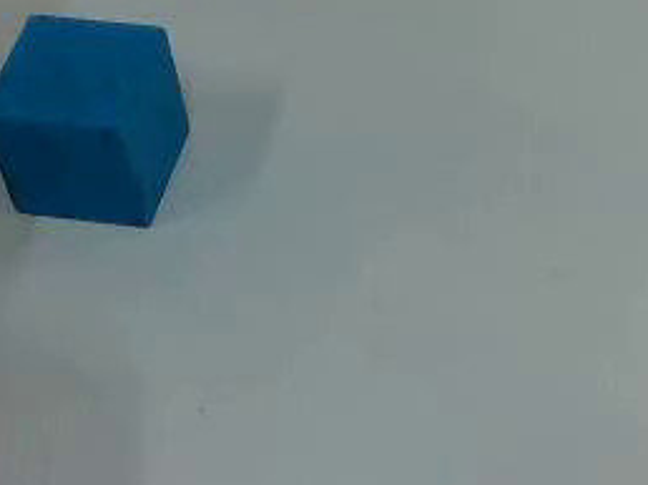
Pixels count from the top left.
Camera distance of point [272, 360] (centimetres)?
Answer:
48.2 centimetres.
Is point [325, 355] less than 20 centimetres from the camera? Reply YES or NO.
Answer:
NO.
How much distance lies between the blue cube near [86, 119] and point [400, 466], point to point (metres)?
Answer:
0.149 metres.
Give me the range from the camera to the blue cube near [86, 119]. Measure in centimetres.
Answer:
49.2 centimetres.
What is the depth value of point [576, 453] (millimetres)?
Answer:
448 millimetres.
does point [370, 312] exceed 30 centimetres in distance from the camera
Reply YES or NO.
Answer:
YES.
